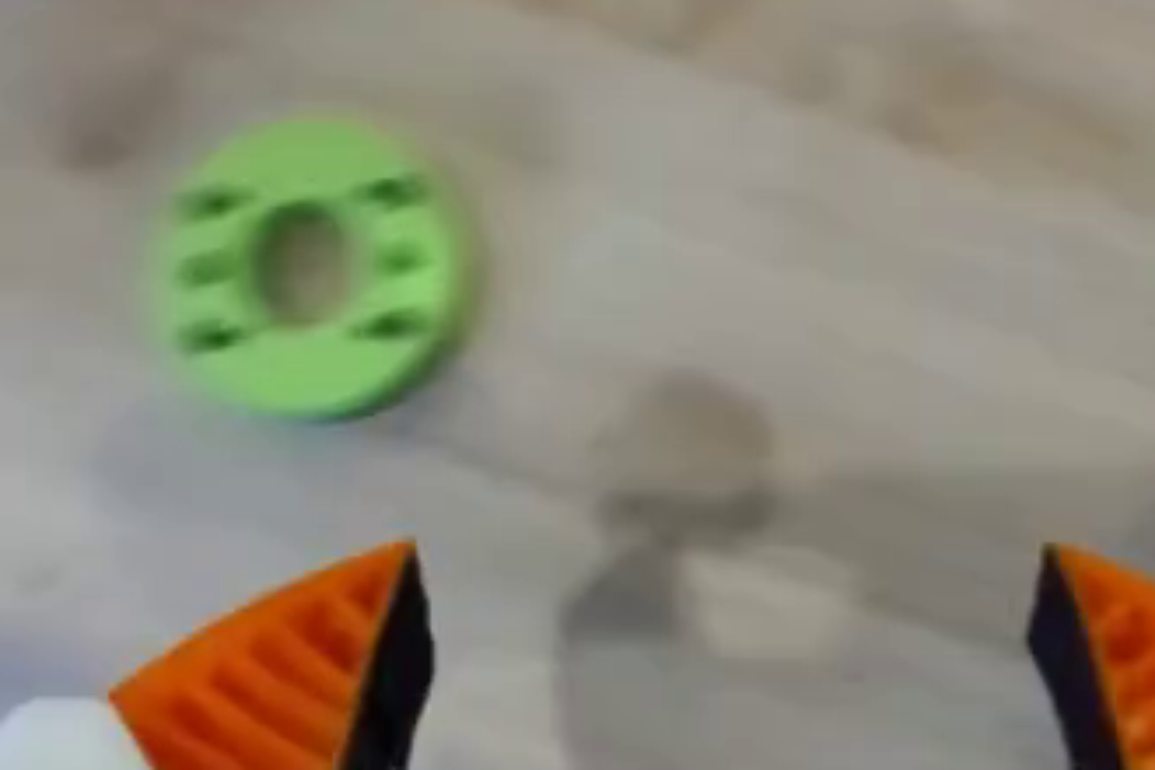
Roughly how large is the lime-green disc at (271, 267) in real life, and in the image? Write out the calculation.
Physical size: about 9.0 cm
Opposite edges: (155, 267), (467, 267)
Size in the image = 467 - 155 = 312 px
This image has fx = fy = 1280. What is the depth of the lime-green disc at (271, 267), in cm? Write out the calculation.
Depth = focal length * physical size / size in the image = 1280 * 9.0 / 312 = 36.9 cm
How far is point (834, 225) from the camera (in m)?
0.394
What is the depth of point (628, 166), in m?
0.394
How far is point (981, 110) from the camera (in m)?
0.394
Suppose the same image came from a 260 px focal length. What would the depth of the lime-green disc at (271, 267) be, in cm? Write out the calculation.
Depth = focal length * physical size / size in the image = 260 * 9.0 / 312 = 7.5 cm
